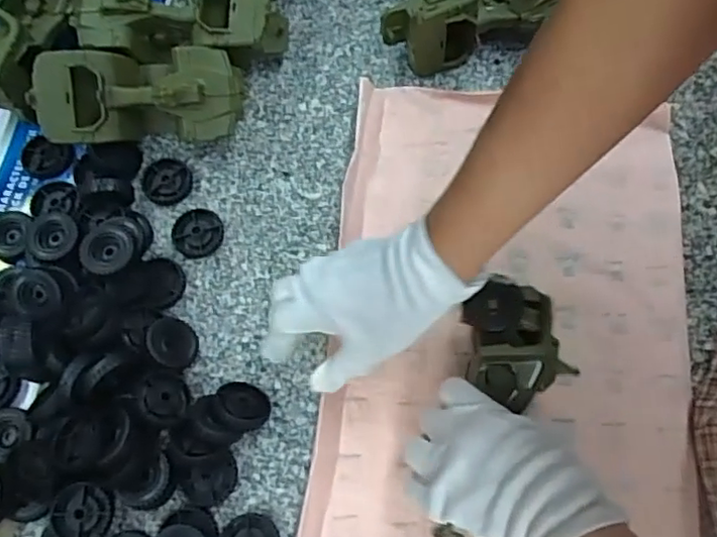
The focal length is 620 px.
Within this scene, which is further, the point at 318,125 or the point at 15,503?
the point at 318,125

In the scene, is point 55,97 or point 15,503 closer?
point 15,503

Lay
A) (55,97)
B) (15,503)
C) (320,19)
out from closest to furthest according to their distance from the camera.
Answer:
(15,503) → (55,97) → (320,19)

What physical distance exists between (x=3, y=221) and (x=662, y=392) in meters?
0.582

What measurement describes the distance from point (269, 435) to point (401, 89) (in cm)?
34.2

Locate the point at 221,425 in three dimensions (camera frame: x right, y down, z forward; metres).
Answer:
(-0.103, 0.118, 0.469)

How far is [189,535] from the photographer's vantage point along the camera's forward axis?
0.456 m

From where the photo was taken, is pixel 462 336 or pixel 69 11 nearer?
pixel 462 336

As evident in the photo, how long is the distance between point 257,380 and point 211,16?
0.355m

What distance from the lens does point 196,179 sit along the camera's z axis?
583mm

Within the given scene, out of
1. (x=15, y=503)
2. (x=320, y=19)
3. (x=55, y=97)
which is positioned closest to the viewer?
(x=15, y=503)

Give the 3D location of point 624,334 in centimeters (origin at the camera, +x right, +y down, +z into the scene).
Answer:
(22.1, 5.5, 51.6)

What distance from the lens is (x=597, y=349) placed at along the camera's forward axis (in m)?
0.513

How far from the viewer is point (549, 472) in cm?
36.5

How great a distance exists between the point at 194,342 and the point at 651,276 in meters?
0.393

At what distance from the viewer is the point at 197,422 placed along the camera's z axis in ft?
1.553

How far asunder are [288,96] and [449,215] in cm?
30.0

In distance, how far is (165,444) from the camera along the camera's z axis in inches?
19.54

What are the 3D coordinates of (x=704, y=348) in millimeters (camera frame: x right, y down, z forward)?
(286, 66, 515)

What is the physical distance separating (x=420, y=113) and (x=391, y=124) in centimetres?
2.9

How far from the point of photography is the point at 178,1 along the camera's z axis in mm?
669

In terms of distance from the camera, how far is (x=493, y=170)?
0.355 metres

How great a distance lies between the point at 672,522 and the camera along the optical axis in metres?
0.464
